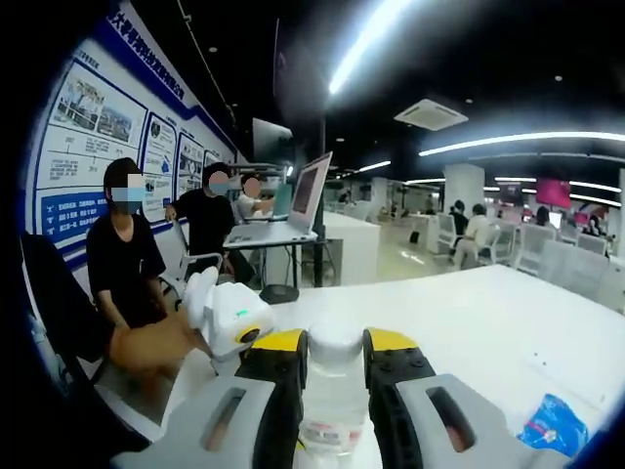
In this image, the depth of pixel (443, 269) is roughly 2.87 m.
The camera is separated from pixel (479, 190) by 4.11 m.
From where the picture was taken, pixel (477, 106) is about 2.06 m away.
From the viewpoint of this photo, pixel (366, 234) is 1.99 m away.
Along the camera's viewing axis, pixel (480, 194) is 4.11 m out.
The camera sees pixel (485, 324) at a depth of 0.34 m.
